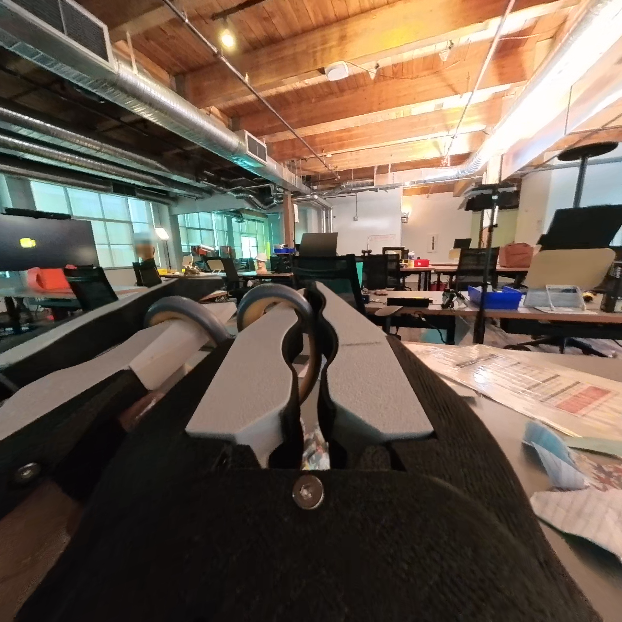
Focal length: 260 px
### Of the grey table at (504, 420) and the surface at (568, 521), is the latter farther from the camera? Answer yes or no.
no

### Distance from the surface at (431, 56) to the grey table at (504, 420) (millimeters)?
About 4732 millimeters, straight-line.

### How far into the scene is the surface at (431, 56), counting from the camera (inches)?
Close to 131.8 inches.

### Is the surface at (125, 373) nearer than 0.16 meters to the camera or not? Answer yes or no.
yes

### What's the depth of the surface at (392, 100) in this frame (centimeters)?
About 382.3 centimeters from the camera.

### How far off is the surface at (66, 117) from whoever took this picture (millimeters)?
4164 millimeters from the camera.

